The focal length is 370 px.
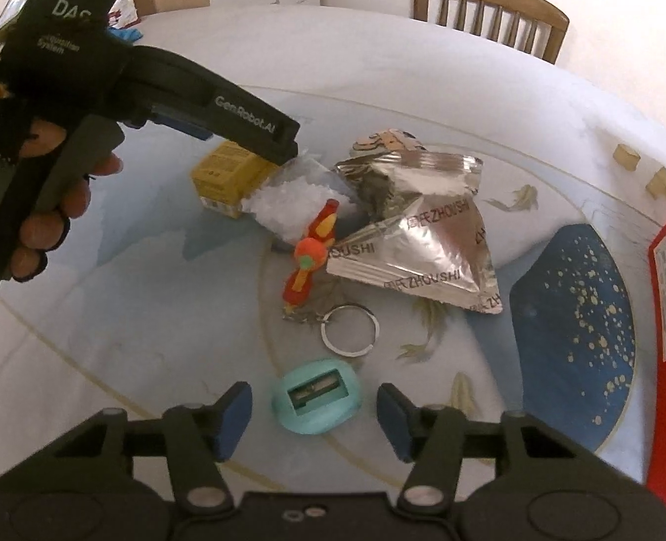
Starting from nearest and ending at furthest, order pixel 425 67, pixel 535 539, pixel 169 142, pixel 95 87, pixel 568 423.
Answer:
1. pixel 535 539
2. pixel 95 87
3. pixel 568 423
4. pixel 169 142
5. pixel 425 67

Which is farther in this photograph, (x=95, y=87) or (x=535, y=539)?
(x=95, y=87)

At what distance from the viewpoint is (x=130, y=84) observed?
10.4 centimetres

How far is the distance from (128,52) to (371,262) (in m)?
0.14

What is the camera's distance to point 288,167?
0.22 m

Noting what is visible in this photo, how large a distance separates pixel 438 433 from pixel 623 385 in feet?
0.59

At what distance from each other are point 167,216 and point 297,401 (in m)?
0.16

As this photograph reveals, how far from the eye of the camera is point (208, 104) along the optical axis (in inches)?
4.97

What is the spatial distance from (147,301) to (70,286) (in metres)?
0.07

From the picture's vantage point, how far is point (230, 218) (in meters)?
0.23

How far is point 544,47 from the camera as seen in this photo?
32.01 inches

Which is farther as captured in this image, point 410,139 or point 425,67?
point 425,67

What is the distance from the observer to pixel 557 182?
26.0 centimetres

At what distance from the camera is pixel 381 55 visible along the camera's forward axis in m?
0.38

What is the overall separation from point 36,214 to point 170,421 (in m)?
0.11

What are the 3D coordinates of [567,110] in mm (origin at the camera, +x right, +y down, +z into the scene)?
(273, -193, 337)

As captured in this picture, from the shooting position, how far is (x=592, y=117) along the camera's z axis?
33.6 centimetres

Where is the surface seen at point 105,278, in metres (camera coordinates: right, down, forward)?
(-0.148, 0.002, 0.208)

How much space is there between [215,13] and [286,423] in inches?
27.08

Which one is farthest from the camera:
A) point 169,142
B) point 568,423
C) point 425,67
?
point 425,67

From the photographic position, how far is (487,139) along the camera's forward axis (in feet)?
0.94

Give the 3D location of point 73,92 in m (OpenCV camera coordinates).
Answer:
(-0.084, -0.062, 0.090)

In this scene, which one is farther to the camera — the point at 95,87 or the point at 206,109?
the point at 206,109
